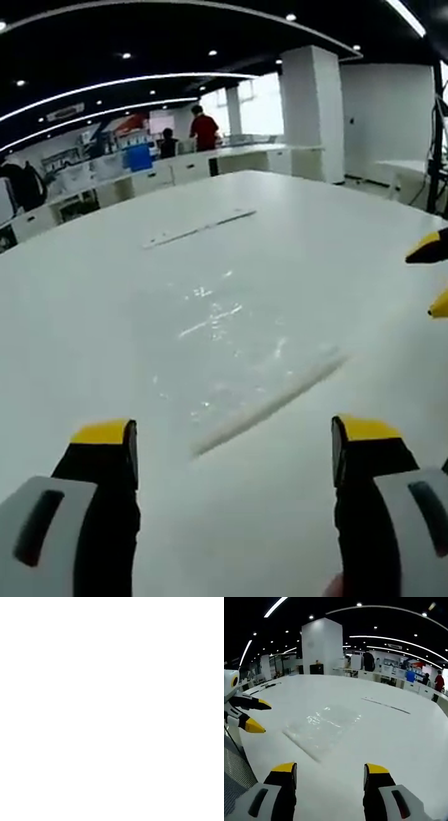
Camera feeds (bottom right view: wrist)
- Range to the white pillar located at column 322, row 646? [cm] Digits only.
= 232.9
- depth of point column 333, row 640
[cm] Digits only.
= 247.1
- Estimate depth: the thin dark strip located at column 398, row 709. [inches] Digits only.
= 17.5
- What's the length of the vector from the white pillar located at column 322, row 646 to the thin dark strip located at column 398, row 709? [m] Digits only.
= 2.673
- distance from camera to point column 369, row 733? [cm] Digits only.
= 29.0
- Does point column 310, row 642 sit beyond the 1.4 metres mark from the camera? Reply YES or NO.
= YES
